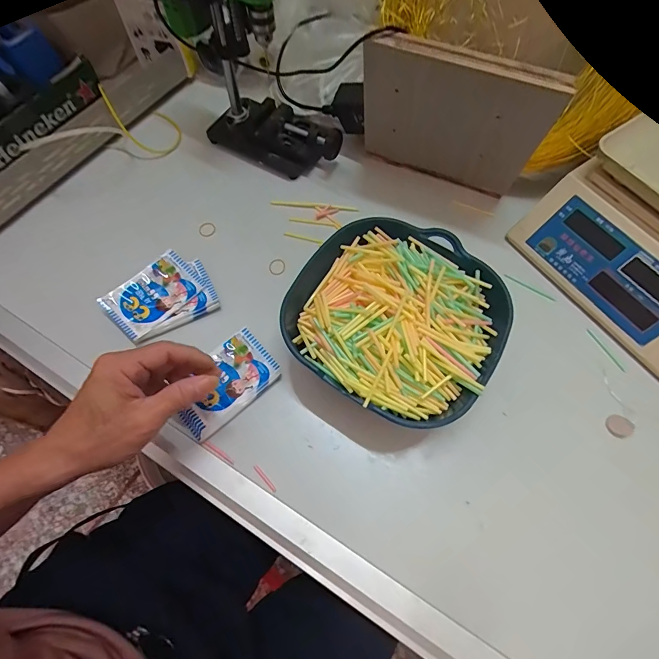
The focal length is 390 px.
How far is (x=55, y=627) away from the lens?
0.972 ft

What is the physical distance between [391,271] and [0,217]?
48.2 cm

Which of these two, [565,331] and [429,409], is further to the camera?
[565,331]

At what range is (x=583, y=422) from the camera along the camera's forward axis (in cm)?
41.8

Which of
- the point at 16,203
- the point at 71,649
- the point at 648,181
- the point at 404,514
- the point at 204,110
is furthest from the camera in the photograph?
the point at 204,110

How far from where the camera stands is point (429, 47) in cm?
38.1

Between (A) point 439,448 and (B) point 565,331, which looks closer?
(A) point 439,448

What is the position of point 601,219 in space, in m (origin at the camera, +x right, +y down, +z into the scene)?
(0.316, -0.127, 0.451)

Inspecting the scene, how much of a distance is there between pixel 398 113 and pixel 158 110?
14.26 inches

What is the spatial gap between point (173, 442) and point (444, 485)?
0.282 meters

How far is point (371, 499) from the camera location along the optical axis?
0.383 m

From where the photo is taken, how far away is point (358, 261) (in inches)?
16.80

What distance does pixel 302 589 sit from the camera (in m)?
0.467

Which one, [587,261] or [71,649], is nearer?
[71,649]

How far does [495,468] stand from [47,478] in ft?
1.284

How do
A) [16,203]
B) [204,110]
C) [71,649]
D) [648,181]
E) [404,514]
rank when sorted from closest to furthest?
1. [71,649]
2. [404,514]
3. [648,181]
4. [16,203]
5. [204,110]

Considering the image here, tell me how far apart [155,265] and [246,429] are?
22.9cm

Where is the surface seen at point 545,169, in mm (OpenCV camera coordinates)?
(278, -206, 500)

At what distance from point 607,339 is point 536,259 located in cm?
12.6

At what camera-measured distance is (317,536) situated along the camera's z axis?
1.215ft

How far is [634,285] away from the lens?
0.439 meters

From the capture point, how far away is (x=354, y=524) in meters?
0.374

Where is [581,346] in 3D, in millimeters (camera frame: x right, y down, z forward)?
(292, 19, 451)
